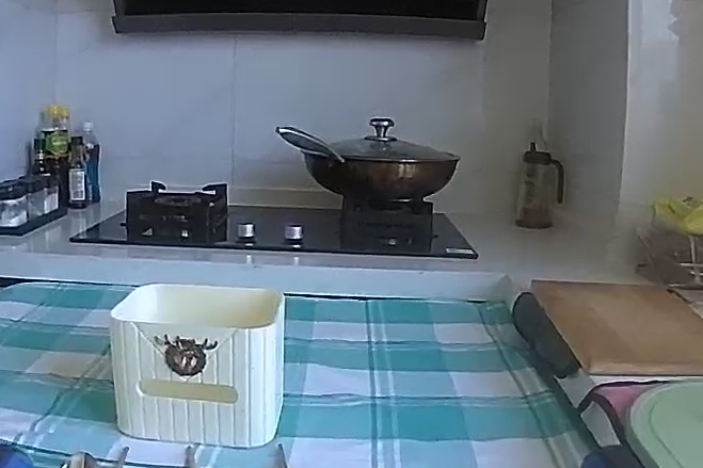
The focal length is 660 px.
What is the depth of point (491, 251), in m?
1.182
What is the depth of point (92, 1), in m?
1.531
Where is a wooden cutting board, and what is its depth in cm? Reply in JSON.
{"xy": [620, 331], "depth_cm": 70.9}
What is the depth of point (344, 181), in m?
1.231
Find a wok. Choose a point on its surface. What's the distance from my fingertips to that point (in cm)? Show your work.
Where the fingertips would meet: at (309, 433), depth ≈ 12.9 cm
Wok: at (377, 166), depth ≈ 119.1 cm
Ahead = object depth - fingertip depth = 119.1 - 12.9 = 106.2 cm
Right of the fingertips ≈ 13.2 cm
Down from the fingertips ≈ -19.3 cm
Distance = √(ahead² + right² + down²) = √(106.2² + 13.2² + (-19.3)²) = 108.7 cm
